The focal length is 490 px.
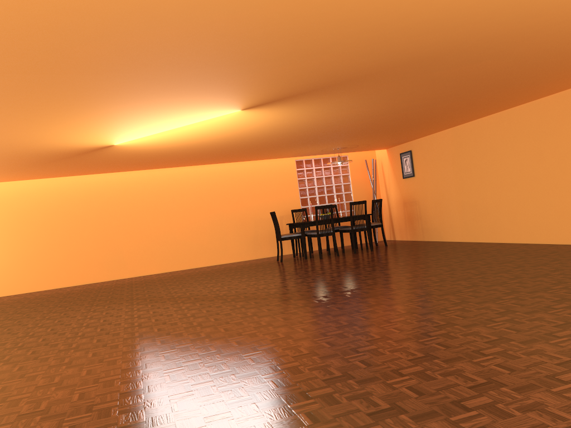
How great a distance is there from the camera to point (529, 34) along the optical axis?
10.7 feet

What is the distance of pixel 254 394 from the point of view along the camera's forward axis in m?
2.06

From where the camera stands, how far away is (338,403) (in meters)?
1.86

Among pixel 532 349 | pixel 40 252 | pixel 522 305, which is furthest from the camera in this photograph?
pixel 40 252

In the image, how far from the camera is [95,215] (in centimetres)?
809

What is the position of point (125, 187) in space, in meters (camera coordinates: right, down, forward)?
(-2.67, -0.44, 8.24)

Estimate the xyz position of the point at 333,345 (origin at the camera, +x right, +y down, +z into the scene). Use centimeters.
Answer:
(26, 70, 265)

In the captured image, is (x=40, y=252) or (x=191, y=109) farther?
(x=40, y=252)

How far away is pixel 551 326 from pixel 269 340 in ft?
4.97

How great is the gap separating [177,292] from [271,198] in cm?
369

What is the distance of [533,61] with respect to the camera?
3.98 metres

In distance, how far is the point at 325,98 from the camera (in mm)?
4429

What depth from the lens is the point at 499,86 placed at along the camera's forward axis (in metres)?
4.82

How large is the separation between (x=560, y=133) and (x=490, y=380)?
461 centimetres

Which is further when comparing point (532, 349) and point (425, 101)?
point (425, 101)

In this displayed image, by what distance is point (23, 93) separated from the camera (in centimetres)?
321

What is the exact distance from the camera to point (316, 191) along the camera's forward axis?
926 centimetres

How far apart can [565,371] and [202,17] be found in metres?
2.19

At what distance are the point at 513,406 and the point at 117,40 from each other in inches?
94.1

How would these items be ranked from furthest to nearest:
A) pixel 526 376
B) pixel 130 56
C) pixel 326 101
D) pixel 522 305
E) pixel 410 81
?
pixel 326 101 > pixel 410 81 > pixel 522 305 > pixel 130 56 > pixel 526 376

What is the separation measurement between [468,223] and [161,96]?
5178 mm

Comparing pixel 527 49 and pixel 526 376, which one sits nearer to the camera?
pixel 526 376

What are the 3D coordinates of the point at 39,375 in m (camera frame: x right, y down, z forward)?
(-1.37, 0.90, 2.76)
